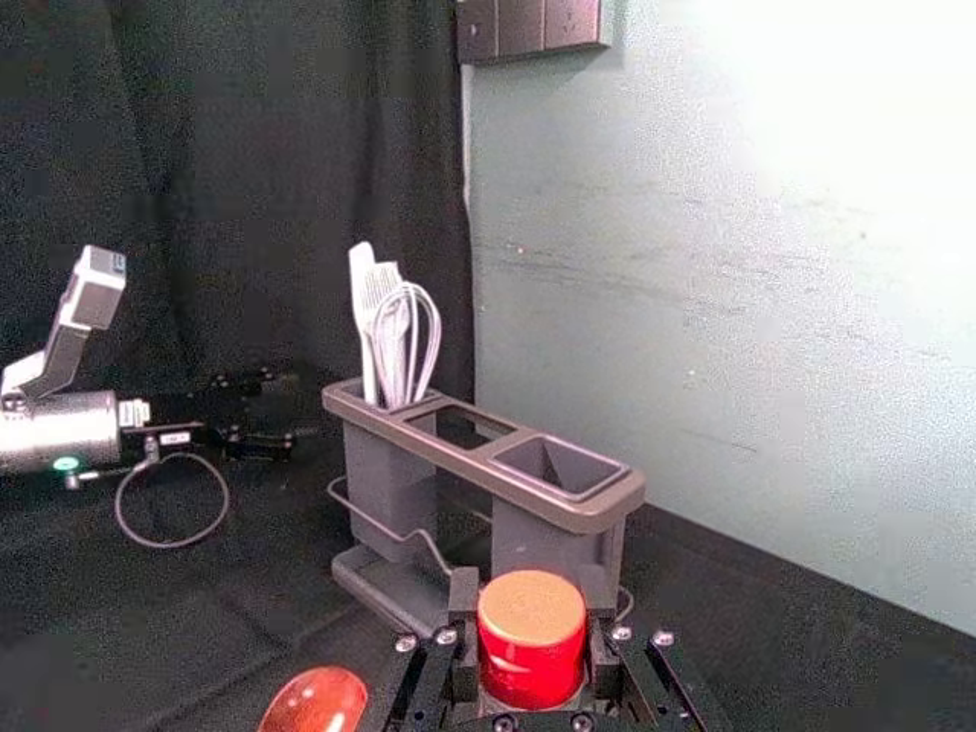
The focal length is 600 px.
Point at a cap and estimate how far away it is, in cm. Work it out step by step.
Location: (532, 638)
Endpoints: (479, 640), (586, 640)
Span in pixels = 586 − 479 = 107 px
True span ≈ 2.4 cm
Depth = focal length × true span ÷ span in pixels = 600 × 2.4 ÷ 107 = 13.5 cm
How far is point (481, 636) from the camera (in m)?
0.138
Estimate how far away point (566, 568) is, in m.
0.312
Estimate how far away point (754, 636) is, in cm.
43.2
